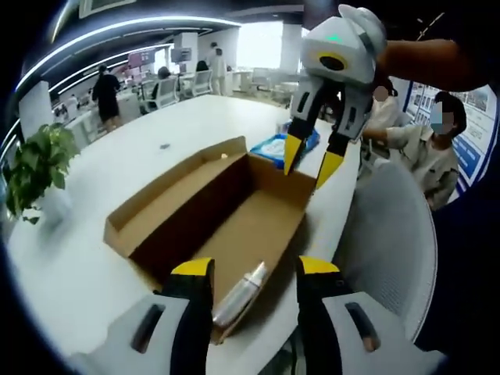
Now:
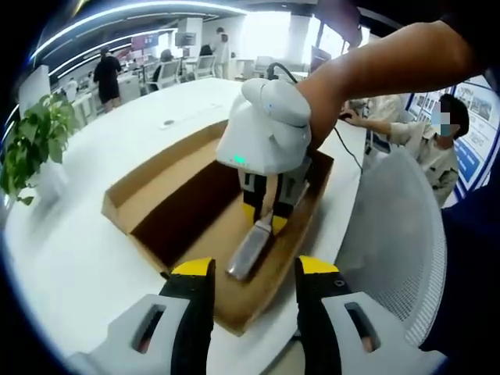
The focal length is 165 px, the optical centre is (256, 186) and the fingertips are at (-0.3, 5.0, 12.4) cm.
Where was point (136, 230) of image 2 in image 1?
[134, 253]
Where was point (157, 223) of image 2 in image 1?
[155, 245]
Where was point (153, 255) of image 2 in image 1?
[150, 277]
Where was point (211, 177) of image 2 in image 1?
[207, 196]
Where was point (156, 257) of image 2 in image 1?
[153, 278]
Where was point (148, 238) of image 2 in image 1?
[146, 261]
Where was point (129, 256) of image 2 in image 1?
[127, 278]
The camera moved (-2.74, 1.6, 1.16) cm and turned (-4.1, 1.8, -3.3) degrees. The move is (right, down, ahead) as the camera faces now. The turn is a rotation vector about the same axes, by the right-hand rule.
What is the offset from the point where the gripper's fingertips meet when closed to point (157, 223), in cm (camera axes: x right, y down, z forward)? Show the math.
Match in image 1: (155, 245)
Lens distortion: too large to triangulate
Depth ≈ 17.6 cm
Right of the camera ≈ -12.3 cm
Down from the camera ≈ 4.7 cm
Offset = (right, down, depth) - fingertips = (-12.3, 4.7, 17.6) - (-0.3, 5.0, 12.4) = (-12.0, -0.3, 5.2) cm
Would closing now pinch that exact spot? no
